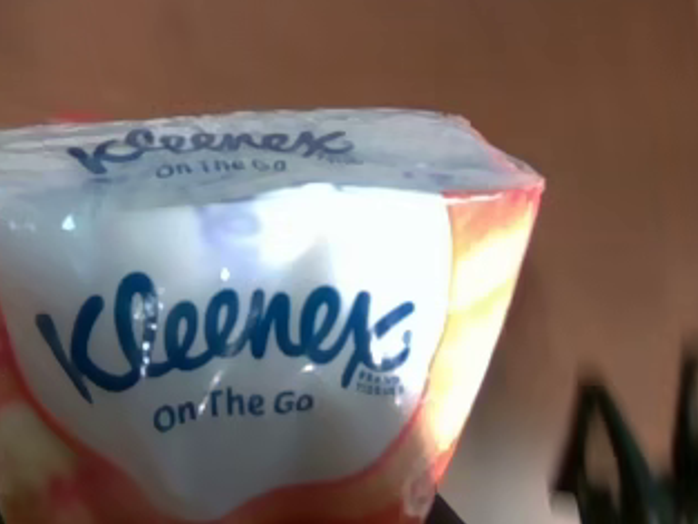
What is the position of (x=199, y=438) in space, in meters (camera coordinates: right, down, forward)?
(-0.013, 0.015, 0.060)

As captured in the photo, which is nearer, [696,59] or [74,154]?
[74,154]

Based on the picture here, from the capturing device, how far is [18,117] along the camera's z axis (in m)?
0.388

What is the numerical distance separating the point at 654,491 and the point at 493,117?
354 millimetres

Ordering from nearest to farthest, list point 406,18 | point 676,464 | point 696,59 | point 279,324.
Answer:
point 279,324, point 676,464, point 406,18, point 696,59

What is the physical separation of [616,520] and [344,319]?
1.369 ft

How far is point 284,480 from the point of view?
0.063 m

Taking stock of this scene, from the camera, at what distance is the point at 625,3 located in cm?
84.5

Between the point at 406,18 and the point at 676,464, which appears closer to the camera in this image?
the point at 676,464

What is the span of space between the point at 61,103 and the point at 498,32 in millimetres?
433

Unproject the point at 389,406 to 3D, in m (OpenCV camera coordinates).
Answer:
(0.003, 0.012, 0.064)

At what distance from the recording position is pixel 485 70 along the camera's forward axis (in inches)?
26.47

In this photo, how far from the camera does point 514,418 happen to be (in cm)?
66.8

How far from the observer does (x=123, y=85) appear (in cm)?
43.3

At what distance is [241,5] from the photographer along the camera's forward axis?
49.7 cm

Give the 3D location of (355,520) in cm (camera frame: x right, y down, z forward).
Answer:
(0.0, 2.3, 6.7)

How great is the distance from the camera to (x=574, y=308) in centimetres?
74.0

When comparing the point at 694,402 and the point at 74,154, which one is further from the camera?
the point at 694,402

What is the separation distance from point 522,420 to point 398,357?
64.4cm

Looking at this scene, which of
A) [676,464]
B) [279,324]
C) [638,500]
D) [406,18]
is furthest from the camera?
[406,18]

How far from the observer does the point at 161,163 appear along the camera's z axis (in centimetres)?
6.3

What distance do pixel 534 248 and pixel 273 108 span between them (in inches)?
12.10

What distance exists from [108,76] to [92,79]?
11mm
